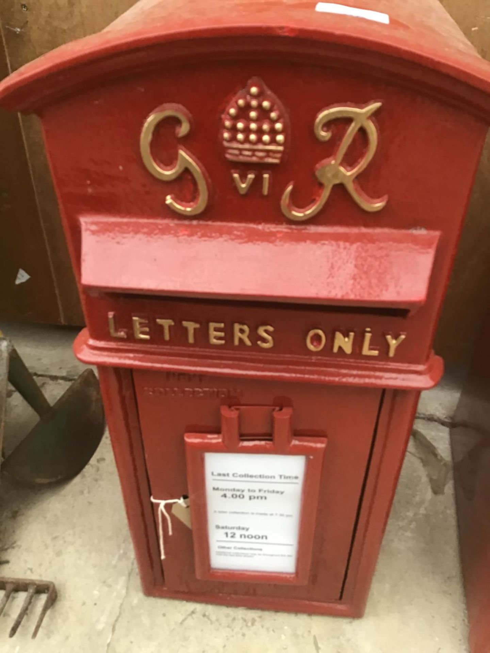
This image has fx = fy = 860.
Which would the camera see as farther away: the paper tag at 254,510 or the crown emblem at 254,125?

The paper tag is further away.

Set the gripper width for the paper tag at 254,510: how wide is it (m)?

About 0.096 m.

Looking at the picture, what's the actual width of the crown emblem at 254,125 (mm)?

Approximately 47 mm.

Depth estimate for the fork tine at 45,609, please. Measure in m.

Approximately 0.987 m.

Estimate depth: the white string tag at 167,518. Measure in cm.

90.6 cm or so.

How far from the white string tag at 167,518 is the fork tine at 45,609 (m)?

Roughly 0.209 m.

